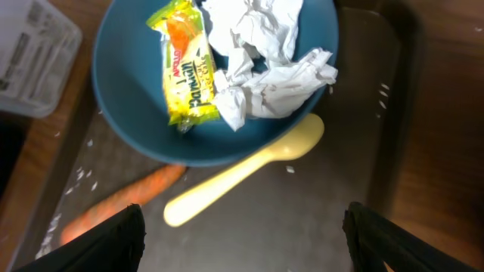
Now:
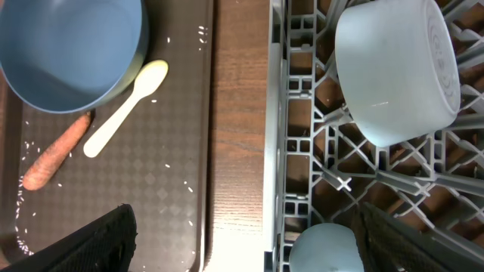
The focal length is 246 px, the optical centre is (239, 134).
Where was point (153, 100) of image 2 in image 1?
[290, 170]
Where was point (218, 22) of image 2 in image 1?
[412, 86]
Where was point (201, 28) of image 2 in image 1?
[384, 87]
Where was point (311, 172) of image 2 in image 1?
out of view
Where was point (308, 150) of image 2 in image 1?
out of view
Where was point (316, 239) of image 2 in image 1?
out of view
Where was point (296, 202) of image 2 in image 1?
out of view
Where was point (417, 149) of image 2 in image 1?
out of view
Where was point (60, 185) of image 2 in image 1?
hidden
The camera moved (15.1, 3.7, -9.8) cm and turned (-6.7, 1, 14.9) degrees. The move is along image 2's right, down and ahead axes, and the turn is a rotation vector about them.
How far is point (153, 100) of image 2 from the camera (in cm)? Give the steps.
Match in image 1: (290, 170)
Lens distortion: small
Without the rotation = (290, 170) rotated by (6.7, -1, -14.9) degrees = (289, 128)
Disparity in x = 289 - 153 = 136 px
Pixels from centre = 289 - 239 = 50 px
Depth = (focal length * move right - pixels from centre * move ahead) / disparity = (246 * 15.1 - 50 * (-9.8)) / 136 = (3714.6 - (-490)) / 136 = 4204.6 / 136 = 30.9 cm
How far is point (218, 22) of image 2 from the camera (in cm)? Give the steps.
Match in image 1: (412, 86)
Lens distortion: small
Without the rotation = (412, 86) rotated by (6.7, -1, -14.9) degrees = (390, 12)
Disparity in x = 390 - 218 = 172 px
Pixels from centre = 390 - 239 = 151 px
Depth = (focal length * move right - pixels from centre * move ahead) / disparity = (246 * 15.1 - 151 * (-9.8)) / 172 = (3714.6 - (-1479.8)) / 172 = 5194.4 / 172 = 30.2 cm
